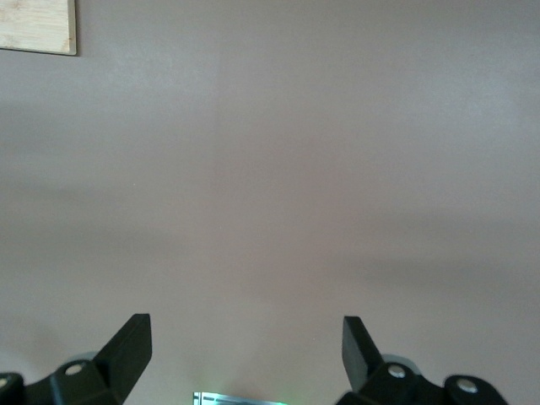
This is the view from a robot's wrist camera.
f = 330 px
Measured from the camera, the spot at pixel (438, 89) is 49.8 centimeters away.
